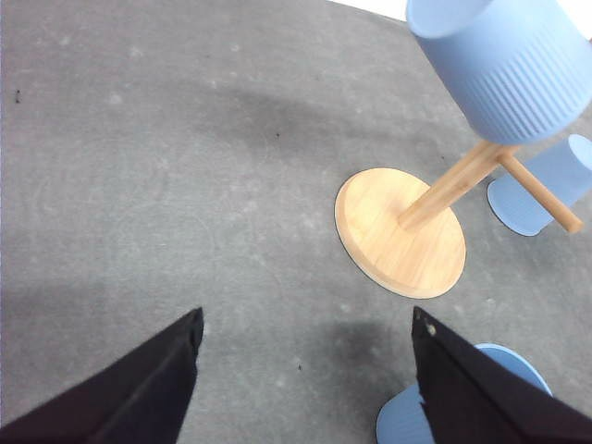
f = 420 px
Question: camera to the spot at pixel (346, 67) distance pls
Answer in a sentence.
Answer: The spot at pixel (346, 67) sits about 57.2cm away.

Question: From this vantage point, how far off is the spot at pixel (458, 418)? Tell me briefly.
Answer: Around 9.6cm.

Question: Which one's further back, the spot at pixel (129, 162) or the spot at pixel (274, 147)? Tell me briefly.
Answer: Probably the spot at pixel (274, 147).

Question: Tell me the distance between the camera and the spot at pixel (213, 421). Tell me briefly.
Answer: 29.0cm.

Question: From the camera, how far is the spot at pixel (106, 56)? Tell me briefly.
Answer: 42.3cm, roughly.

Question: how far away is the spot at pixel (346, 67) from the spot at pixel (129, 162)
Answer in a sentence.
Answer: The distance is about 33.1cm.

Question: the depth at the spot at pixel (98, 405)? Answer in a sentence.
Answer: That's 7.8cm.

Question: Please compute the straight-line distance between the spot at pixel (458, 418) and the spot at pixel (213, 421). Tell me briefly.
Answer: About 23.7cm.

